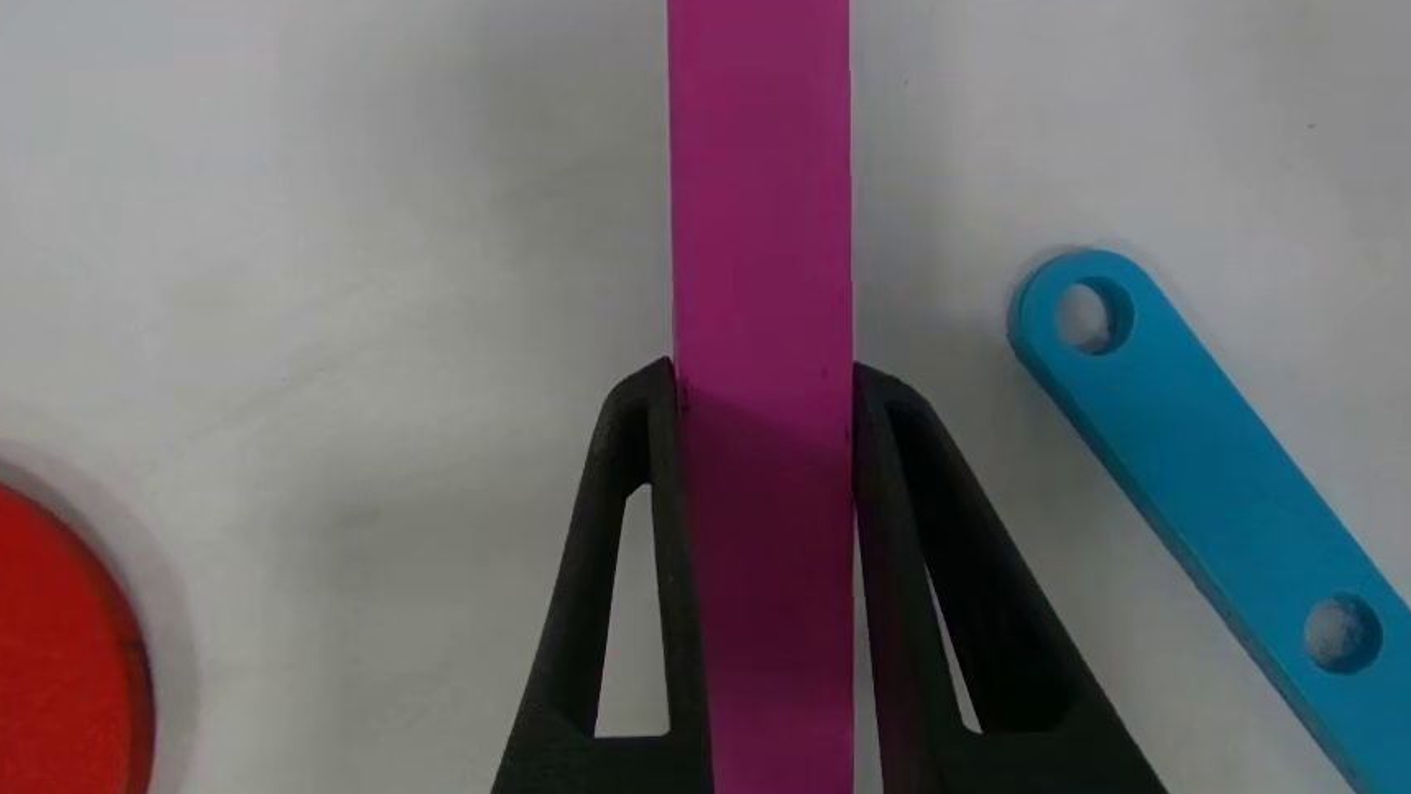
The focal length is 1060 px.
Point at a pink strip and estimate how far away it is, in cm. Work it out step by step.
Pixel: (761, 79)
Opposite edges: (681, 390), (852, 386)
Size in the image = √((852 − 681)² + (390 − 386)²) = 171 px
True size ≈ 1.8 cm
Distance from the camera = focal length × true size ÷ size in the image = 1060 × 1.8 ÷ 171 = 11.2 cm
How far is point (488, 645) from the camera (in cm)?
13.3
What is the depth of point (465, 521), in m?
0.134
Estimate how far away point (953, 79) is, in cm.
14.0
